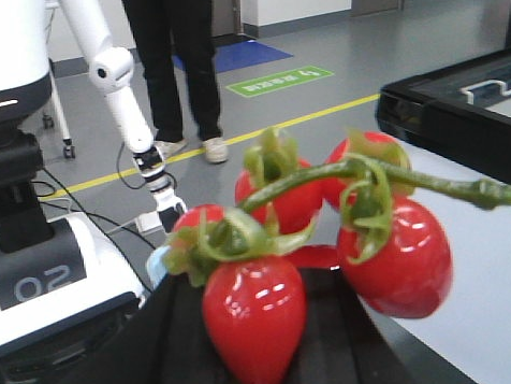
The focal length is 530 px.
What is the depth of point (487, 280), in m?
0.950
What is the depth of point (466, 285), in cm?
99.4
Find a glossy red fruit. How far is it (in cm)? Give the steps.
Pixel: (253, 299)
Edge pixels: (207, 329), (303, 329)
Size in the image = 303 - 207 = 96 px
Physical size ~ 1.6 cm
Depth = focal length * physical size / size in the image = 530 * 1.6 / 96 = 8.8 cm
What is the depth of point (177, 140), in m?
2.850
